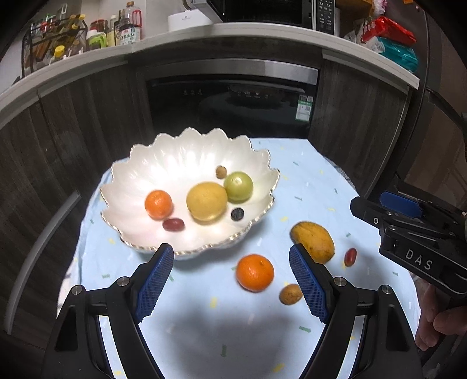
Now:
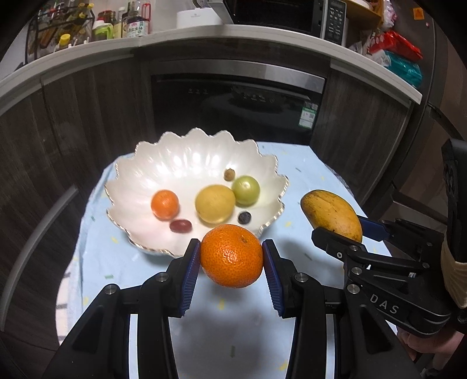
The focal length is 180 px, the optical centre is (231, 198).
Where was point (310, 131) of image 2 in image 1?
[307, 124]
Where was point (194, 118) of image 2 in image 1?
[193, 120]
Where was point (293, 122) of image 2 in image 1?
[291, 116]
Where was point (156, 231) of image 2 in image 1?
[150, 231]
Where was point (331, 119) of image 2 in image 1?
[328, 110]
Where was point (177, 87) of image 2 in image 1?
[172, 90]
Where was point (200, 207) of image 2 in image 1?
[190, 205]
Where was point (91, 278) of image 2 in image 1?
[89, 278]
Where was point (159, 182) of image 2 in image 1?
[153, 183]
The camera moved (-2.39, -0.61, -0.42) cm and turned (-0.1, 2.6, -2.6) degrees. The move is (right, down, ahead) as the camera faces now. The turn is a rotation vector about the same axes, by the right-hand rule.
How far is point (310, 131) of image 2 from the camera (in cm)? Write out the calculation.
Same point in image 1: (307, 124)
Lens distortion: too large to triangulate
Depth by eye ≈ 50.2 cm
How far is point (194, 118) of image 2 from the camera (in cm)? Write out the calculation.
Same point in image 1: (193, 120)
Lens distortion: too large to triangulate
Depth by eye ≈ 58.7 cm
